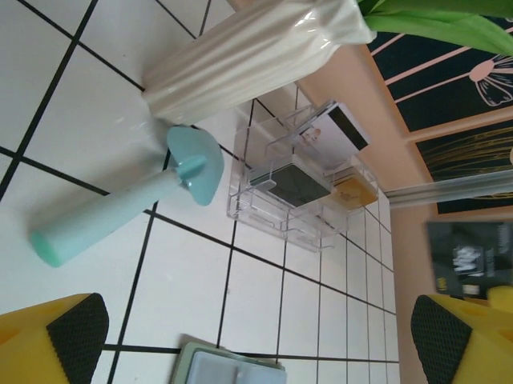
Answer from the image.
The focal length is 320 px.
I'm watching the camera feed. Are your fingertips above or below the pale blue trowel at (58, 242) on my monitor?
below

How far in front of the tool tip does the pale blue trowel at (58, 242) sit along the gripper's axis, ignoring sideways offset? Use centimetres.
7.7 centimetres

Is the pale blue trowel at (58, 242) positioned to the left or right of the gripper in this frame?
left

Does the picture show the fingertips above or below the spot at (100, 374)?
above

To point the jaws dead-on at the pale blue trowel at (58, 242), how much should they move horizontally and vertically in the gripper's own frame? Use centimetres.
11.3 centimetres to the left, 3.1 centimetres down

